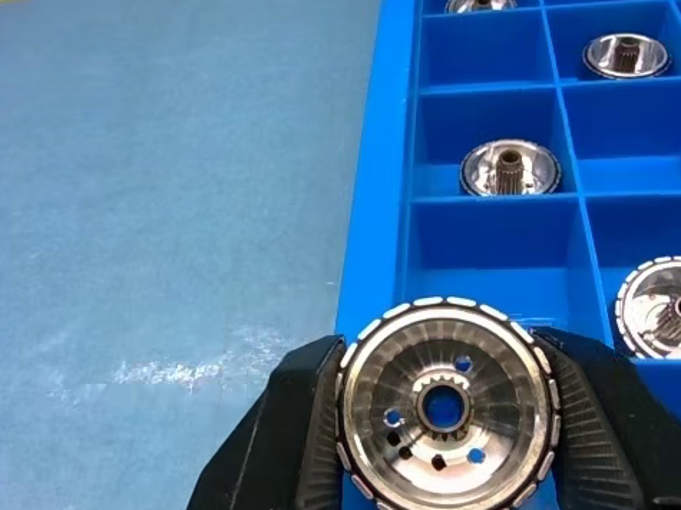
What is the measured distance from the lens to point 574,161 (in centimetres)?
17.2

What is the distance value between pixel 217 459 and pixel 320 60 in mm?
268

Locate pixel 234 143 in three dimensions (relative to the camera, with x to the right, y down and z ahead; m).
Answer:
(-0.050, -0.052, 0.273)

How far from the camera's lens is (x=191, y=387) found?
193 mm

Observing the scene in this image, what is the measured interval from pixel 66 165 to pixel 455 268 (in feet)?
0.660

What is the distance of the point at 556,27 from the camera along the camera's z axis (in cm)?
22.1

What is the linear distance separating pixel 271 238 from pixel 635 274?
5.32 inches

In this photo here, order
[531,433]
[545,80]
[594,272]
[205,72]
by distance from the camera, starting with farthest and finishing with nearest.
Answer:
[205,72] > [545,80] > [594,272] > [531,433]

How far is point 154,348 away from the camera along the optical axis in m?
0.207

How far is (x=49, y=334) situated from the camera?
0.223 m

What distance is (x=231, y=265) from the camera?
0.738 ft

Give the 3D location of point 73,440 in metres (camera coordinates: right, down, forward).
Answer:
(-0.087, 0.061, 0.190)

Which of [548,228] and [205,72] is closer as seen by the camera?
[548,228]

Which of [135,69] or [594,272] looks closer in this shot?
[594,272]

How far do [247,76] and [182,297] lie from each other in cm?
14.2

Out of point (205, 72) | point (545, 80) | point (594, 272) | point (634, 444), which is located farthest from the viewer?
point (205, 72)

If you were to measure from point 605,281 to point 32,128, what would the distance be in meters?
0.288

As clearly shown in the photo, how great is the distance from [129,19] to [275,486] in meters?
0.365

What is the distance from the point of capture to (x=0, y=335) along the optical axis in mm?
228

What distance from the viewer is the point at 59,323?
0.740 feet

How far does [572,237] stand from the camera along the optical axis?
16.8cm

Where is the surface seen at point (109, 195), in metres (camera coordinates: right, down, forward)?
(-0.104, -0.027, 0.266)
